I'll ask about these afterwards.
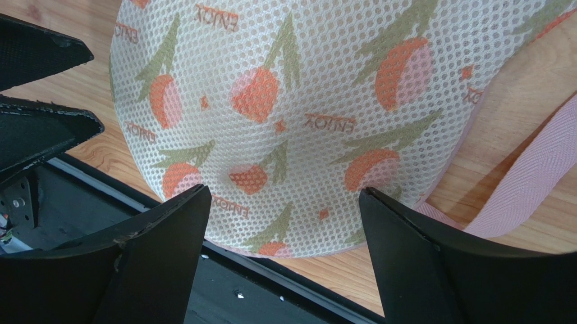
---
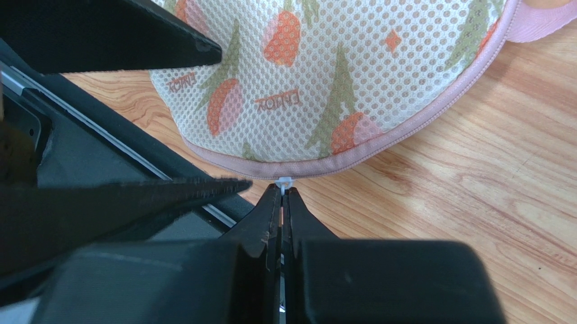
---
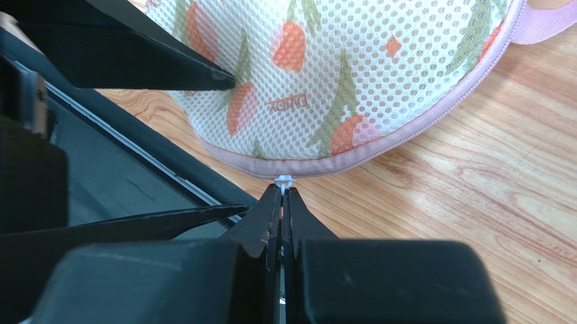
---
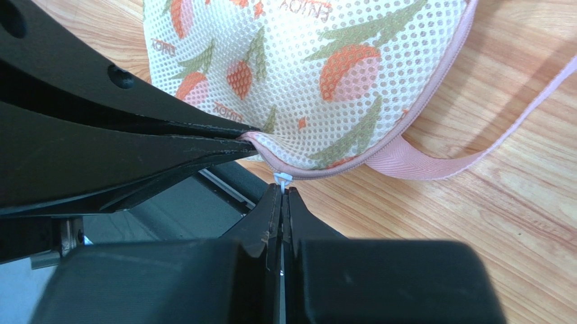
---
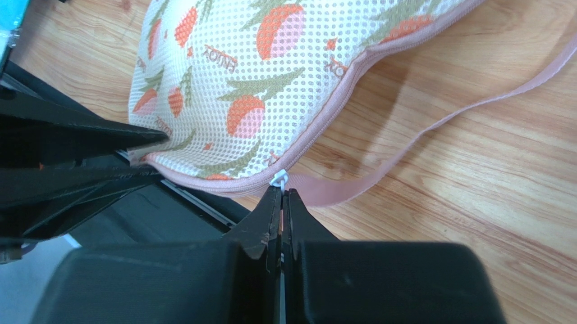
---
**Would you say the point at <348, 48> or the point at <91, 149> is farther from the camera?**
The point at <91, 149>.

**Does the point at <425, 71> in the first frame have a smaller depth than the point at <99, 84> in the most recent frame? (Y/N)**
Y.

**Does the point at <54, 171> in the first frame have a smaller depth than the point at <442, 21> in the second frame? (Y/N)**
N.

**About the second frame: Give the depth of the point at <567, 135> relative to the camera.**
12.7 cm.

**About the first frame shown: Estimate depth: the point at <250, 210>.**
15.8 cm.

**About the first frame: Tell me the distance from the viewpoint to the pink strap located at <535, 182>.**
13.9 cm.

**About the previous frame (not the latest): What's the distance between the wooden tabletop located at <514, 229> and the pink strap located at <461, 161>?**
4.2 cm.

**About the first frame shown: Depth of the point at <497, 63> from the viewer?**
11.3 cm.

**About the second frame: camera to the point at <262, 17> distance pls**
13.0 cm.

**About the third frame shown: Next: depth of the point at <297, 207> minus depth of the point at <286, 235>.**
2.5 cm.

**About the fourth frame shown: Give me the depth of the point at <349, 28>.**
12.1 cm.

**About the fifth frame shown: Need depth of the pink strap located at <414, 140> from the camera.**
16.6 cm.

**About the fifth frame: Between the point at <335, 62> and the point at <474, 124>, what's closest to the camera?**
The point at <335, 62>.

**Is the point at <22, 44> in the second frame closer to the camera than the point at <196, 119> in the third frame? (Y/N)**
Y.

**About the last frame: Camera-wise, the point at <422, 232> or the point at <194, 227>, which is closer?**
The point at <422, 232>.

